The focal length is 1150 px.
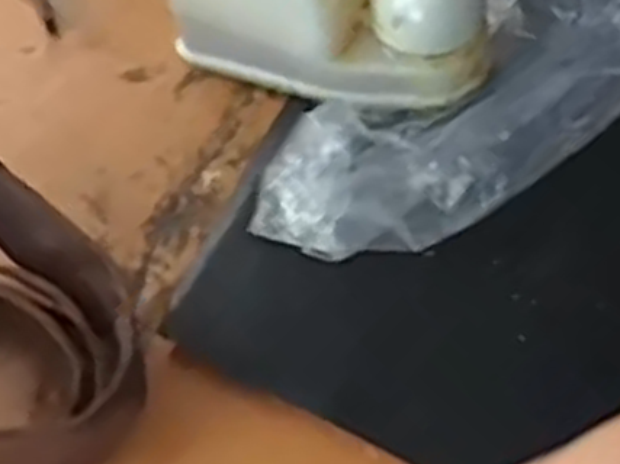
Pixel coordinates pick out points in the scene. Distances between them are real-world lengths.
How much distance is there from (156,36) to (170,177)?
10.4 cm

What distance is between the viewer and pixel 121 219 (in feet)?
2.401

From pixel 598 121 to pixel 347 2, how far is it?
0.184 m

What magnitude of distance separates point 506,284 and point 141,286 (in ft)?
0.738

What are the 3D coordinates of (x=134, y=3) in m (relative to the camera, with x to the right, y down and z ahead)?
(-0.122, -0.158, 0.789)

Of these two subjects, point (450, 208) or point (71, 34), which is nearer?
point (450, 208)

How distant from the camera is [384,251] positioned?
0.699 metres

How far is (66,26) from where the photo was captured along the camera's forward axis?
0.782 m

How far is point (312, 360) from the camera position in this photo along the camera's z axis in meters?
0.684

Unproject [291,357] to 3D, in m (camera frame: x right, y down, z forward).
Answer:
(-0.011, 0.074, 0.685)

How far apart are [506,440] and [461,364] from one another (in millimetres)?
50

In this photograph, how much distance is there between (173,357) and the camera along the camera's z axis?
686 mm

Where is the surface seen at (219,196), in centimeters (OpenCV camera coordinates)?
(-5.8, -2.3, 73.8)

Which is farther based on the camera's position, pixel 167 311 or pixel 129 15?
pixel 129 15

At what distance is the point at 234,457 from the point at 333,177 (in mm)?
177

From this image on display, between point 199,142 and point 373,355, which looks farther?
point 199,142

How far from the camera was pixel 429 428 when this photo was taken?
0.672 meters

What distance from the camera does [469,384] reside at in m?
0.680

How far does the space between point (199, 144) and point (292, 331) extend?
149 millimetres

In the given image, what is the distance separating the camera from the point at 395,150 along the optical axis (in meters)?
0.711

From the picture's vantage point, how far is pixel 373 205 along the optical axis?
2.307ft
